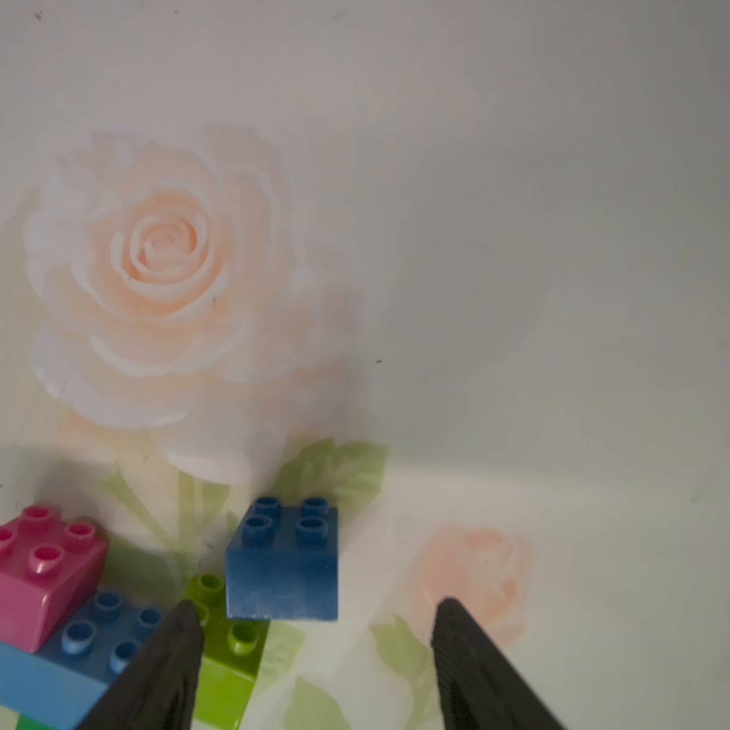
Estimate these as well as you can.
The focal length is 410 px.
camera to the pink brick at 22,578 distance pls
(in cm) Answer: I'd say 13.1 centimetres.
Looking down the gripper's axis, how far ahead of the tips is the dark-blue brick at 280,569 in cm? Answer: The dark-blue brick at 280,569 is 1.8 centimetres ahead.
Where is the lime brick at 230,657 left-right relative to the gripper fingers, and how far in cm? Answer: 2.8 centimetres left to line up with the lime brick at 230,657.
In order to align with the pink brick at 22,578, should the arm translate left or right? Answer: I'm going with left.
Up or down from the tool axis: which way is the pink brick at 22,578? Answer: To aim directly at the pink brick at 22,578, the end effector must shift, in its own frame, down.
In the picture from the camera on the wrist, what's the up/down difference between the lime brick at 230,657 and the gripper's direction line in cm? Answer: Jog 4.3 centimetres down.
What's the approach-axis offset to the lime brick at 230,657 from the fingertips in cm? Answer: It's 1.7 centimetres.
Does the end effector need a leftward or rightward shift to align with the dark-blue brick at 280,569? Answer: Left for the dark-blue brick at 280,569.
